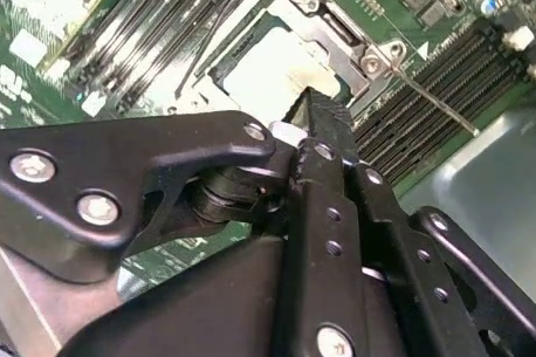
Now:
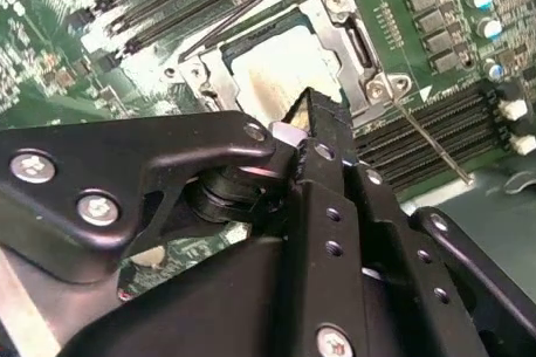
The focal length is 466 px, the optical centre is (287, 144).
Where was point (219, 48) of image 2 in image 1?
[207, 74]
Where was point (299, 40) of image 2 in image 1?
[278, 41]
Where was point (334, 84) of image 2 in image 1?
[327, 72]
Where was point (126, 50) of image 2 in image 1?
[126, 103]
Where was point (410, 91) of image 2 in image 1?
[407, 55]
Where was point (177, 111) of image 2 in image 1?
hidden
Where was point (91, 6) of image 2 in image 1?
[81, 74]
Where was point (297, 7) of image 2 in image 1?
[267, 11]
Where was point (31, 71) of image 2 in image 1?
hidden
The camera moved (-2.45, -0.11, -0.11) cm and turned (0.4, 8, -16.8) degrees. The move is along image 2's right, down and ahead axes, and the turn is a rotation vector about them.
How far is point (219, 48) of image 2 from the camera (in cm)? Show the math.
Same point in image 1: (207, 74)
Lens distortion: small
Corrected for the turn = (207, 74) rotated by (-0.4, -8, 16.8) degrees = (163, 45)
Parallax in x = 163 - 219 = -56 px
Pixels from centre = 163 - 287 = -124 px
Depth = (focal length · move right - pixels from centre · move ahead) / parallax = (466 · (-2.45) - (-124) · (-0.11)) / (-56) = (-1141.7 - 13.64) / (-56) = -1155.34 / (-56) = 20.6 cm
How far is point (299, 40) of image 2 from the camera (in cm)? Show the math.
Same point in image 1: (278, 41)
Lens distortion: small
Corrected for the turn = (278, 41) rotated by (-0.4, -8, 16.8) degrees = (243, 36)
Parallax in x = 243 - 299 = -56 px
Pixels from centre = 243 - 287 = -44 px
Depth = (focal length · move right - pixels from centre · move ahead) / parallax = (466 · (-2.45) - (-44) · (-0.11)) / (-56) = (-1141.7 - 4.84) / (-56) = -1146.54 / (-56) = 20.5 cm
